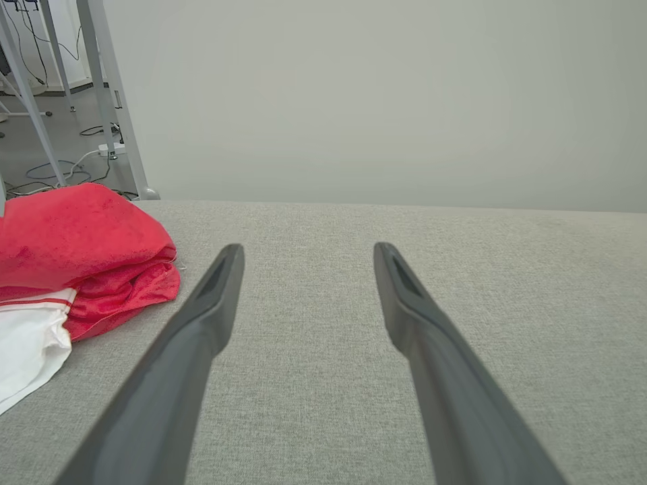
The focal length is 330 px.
I need to know: is the surface at (249, 62) over 0.9 m from the camera? Reply YES or NO.
NO.

What's the z-distance of the surface at (65, 44) from the camera in m?
2.128

Which has the larger depth value, the surface at (209, 80) or the surface at (112, 330)?
surface at (209, 80)

As seen in the photo, which lies farther from the camera: the surface at (561, 457) or the surface at (296, 217)?
surface at (296, 217)

camera to the surface at (342, 372) distance pls
Measure in m.
0.247

Using depth, how far is the surface at (296, 217) from the surface at (65, 44) in m?
2.866

